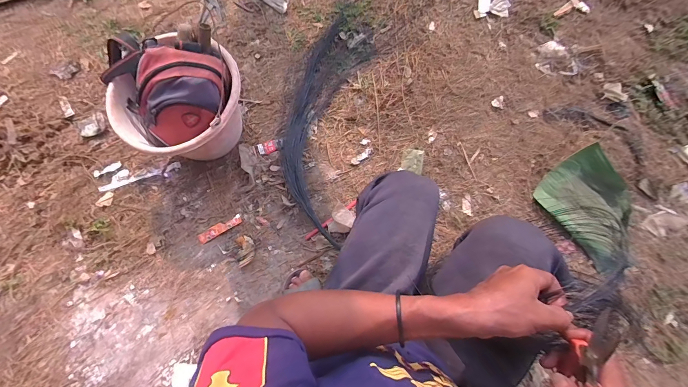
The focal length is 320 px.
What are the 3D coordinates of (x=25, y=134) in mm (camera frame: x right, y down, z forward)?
(-851, -158, 846)

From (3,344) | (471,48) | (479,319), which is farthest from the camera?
(471,48)

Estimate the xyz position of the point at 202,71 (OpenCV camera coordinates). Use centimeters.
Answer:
(-29.1, -25.1, 65.0)

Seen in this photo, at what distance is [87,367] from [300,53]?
929 millimetres

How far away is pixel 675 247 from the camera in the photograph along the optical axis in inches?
31.51

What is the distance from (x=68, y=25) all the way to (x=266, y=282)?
94.9 centimetres

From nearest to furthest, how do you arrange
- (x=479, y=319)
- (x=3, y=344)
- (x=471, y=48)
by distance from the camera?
(x=479, y=319) < (x=3, y=344) < (x=471, y=48)

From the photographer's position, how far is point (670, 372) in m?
0.724

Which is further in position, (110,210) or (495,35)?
(495,35)

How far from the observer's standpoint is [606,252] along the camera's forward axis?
0.784 metres

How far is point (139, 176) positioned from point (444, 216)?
0.806 m

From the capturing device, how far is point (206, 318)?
747mm

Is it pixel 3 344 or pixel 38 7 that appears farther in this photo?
pixel 38 7

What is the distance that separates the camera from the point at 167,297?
76.2 cm

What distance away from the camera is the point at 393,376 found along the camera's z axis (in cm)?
29.7

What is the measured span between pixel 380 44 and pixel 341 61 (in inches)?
4.96

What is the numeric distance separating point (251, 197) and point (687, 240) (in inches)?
44.31

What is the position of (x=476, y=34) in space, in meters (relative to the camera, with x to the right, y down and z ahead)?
(0.393, -0.472, 0.937)

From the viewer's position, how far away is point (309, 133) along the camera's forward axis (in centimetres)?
86.9

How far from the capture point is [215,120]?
663 mm

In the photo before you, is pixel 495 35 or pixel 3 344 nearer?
pixel 3 344

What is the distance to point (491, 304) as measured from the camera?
31.1cm

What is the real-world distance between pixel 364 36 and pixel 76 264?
96.4 cm
